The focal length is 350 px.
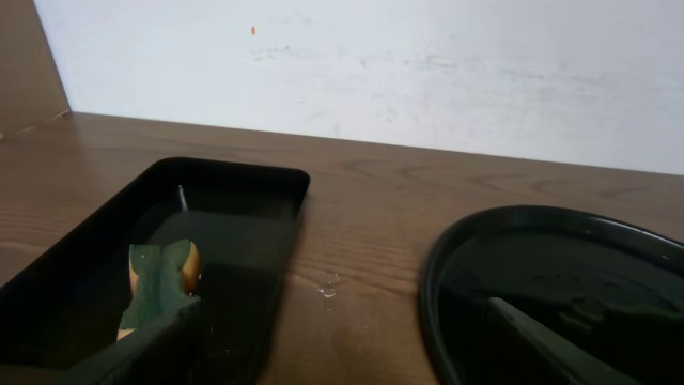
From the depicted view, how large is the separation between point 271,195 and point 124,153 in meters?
0.260

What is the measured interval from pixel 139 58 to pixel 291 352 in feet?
1.815

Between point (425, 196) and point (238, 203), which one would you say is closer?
point (238, 203)

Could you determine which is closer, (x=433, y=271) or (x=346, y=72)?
(x=433, y=271)

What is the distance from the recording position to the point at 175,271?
28.5cm

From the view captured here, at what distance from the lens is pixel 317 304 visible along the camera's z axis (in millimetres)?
304

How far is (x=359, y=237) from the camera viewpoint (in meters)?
0.388

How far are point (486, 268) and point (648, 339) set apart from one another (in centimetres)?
13.7

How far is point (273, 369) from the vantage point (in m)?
0.251

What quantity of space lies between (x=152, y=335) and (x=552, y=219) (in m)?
0.459

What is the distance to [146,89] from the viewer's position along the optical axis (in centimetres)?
59.9

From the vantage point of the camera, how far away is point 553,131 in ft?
1.905

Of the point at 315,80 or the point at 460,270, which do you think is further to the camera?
the point at 315,80

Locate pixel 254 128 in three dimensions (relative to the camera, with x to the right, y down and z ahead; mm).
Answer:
(-161, -115, 622)

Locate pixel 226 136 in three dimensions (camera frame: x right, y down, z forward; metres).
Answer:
(-0.203, -0.097, 0.593)

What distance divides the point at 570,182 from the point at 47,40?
2.889 ft

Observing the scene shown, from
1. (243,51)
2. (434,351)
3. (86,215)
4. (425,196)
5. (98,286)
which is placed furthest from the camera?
(243,51)

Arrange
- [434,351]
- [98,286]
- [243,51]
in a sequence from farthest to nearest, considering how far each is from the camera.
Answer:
[243,51], [98,286], [434,351]

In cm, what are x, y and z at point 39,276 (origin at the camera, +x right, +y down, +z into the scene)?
(-23.5, 6.4, 26.4)

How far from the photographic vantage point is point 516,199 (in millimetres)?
483

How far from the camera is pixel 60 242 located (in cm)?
28.2

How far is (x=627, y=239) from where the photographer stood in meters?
0.401

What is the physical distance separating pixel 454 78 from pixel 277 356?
0.478 meters
